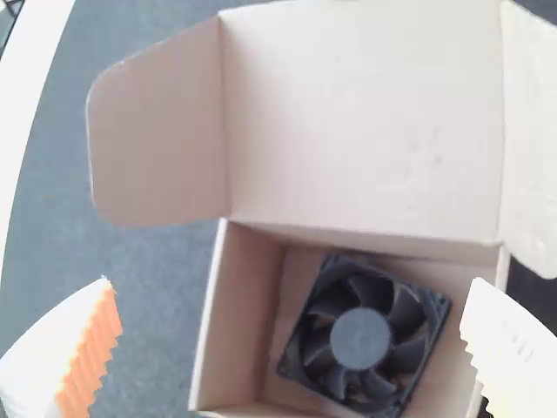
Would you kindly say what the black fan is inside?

An open cardboard box

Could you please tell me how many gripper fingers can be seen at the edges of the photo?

There are two gripper fingers visible.

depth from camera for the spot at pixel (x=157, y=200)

0.251 metres.

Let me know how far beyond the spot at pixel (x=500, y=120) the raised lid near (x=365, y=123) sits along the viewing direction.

0.034 metres.

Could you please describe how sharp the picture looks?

Slightly blurry and soft

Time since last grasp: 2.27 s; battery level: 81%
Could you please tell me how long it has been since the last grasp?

2.27 s

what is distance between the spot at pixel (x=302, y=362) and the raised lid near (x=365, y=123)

0.162 metres.

